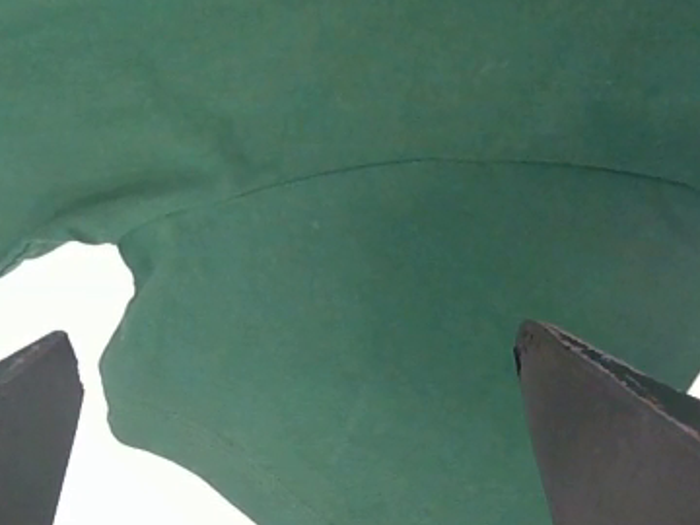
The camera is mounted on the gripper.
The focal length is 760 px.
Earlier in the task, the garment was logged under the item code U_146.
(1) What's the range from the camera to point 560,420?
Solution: 12.8 cm
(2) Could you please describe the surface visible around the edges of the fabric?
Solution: It is a plain, bright white surface.
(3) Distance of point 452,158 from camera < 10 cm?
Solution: no
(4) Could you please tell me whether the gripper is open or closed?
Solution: The gripper is open, with its two fingers spread well apart.
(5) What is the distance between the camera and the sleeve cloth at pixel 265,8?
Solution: 25.1 cm
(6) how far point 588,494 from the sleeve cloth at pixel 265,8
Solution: 19.2 cm
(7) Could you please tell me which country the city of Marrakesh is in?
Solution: Marrakesh is in Morocco.
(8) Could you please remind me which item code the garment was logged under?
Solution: U_146
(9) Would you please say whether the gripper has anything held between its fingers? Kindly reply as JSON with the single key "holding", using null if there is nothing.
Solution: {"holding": null}
